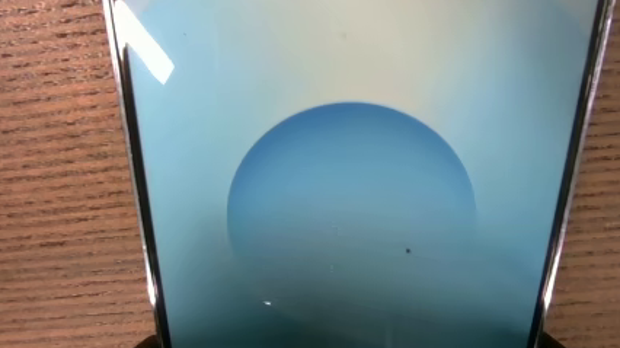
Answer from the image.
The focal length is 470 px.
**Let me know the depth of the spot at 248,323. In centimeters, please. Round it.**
8 cm

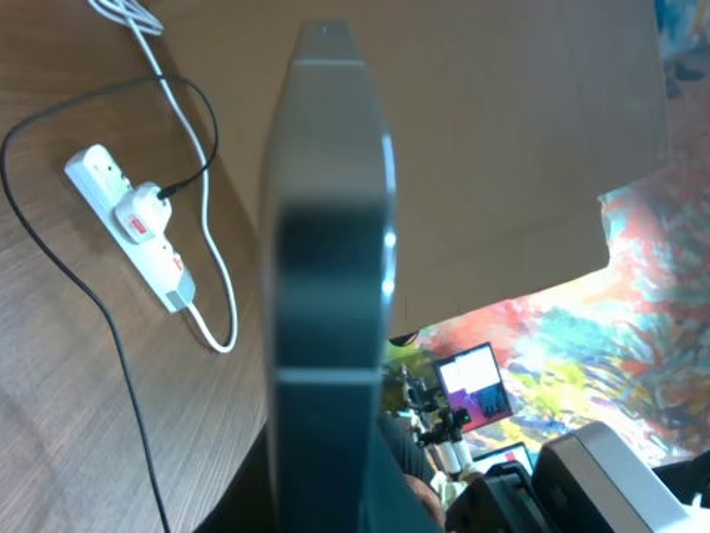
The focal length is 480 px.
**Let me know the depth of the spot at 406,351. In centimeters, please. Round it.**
273 cm

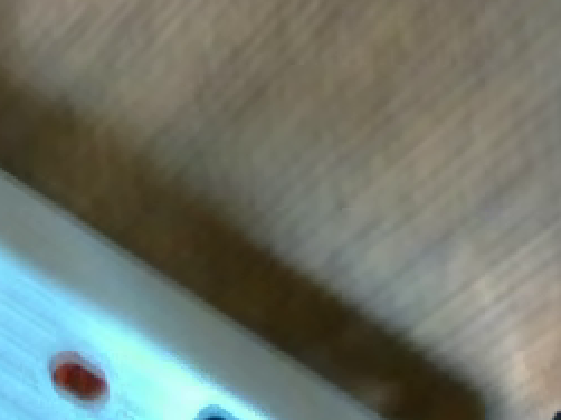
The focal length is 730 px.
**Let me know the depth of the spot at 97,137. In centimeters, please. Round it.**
10 cm

